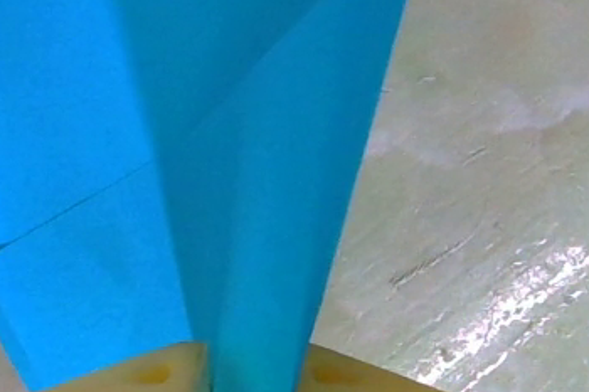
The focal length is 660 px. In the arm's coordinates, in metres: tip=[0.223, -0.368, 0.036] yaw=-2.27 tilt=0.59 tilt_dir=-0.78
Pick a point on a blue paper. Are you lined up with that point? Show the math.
Blue paper: at (135, 27)
Where the gripper would land: (241, 334)
Offset right in the picture: about -0.019 m
Offset up in the picture: about 0.048 m
Picture right, in the arm's axes = (cos(yaw), sin(yaw)) = (cos(-2.27), sin(-2.27)) = (-0.644, -0.765)
Picture up, in the arm's axes = (-sin(yaw), cos(yaw)) = (0.765, -0.644)
Move = offset right * picture right + offset up * picture up = -0.019 * (-0.644, -0.765) + 0.048 * (0.765, -0.644) = (0.049, -0.016) m
New position = tip + move = (0.223, -0.368) + (0.049, -0.016) = (0.272, -0.384) m
Distance to move = sqrt(0.049^2 + (-0.016)^2) = 0.052 m
Lined up (within 0.02 m)? 0.052 >= 0.02, so no
